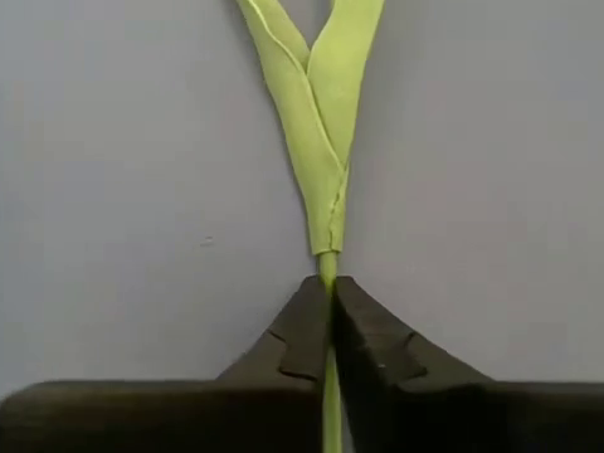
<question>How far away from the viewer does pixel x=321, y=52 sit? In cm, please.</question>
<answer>Around 10.2 cm</answer>
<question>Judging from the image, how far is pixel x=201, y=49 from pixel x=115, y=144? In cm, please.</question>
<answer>Around 3.3 cm</answer>
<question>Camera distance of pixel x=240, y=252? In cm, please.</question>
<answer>Around 9.6 cm</answer>
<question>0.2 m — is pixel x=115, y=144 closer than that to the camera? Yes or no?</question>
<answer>Yes</answer>
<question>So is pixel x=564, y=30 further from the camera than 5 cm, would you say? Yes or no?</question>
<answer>Yes</answer>
